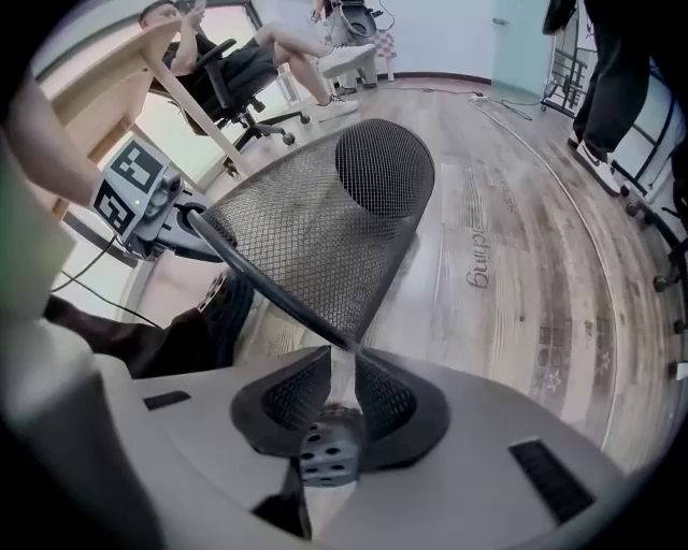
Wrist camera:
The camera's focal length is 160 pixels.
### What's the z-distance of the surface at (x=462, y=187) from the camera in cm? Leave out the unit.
32.2

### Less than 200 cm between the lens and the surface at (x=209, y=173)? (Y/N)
Y

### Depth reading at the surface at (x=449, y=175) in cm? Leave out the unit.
34.8

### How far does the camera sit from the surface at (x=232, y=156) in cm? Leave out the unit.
49.1

